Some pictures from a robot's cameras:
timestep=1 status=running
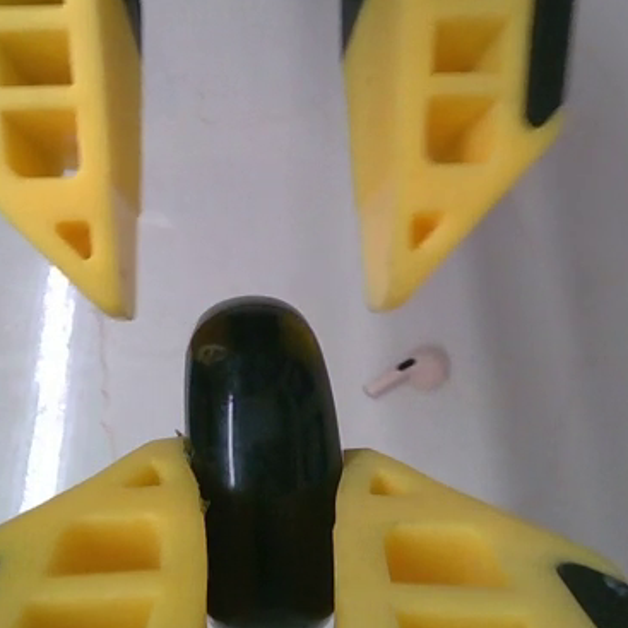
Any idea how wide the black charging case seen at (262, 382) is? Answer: 18 mm
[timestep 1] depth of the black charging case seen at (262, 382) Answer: 81 mm
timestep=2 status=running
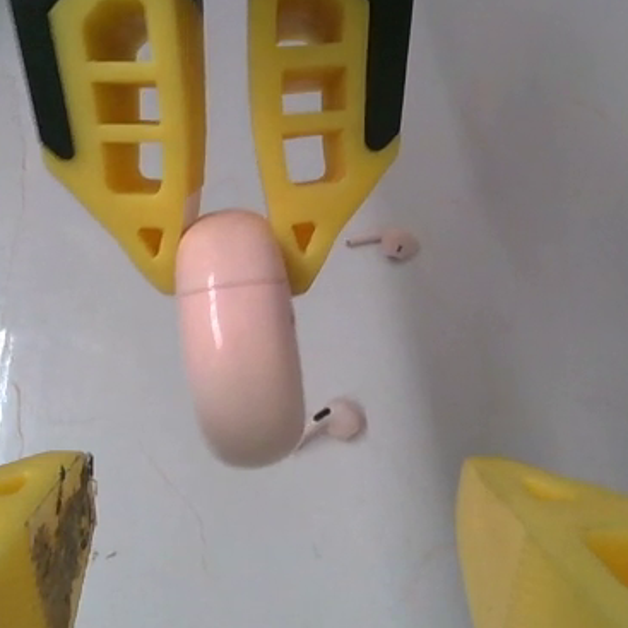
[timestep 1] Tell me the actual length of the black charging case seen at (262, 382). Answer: 40 mm
